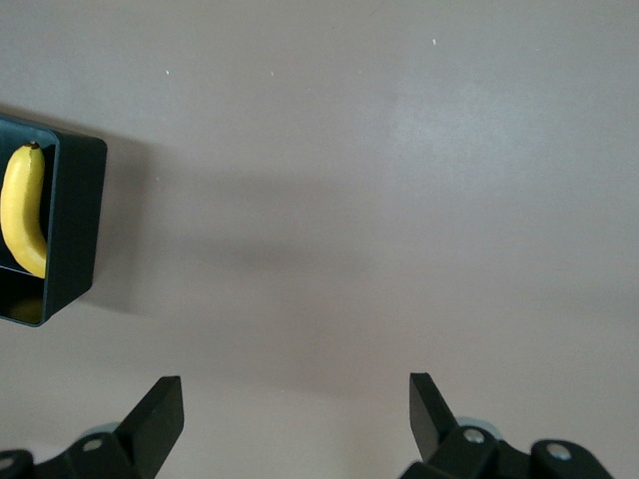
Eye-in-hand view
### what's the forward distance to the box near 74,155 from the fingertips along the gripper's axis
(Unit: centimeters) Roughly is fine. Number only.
30

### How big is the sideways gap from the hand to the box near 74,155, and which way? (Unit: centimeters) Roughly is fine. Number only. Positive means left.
+28

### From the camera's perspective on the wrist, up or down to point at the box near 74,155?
up

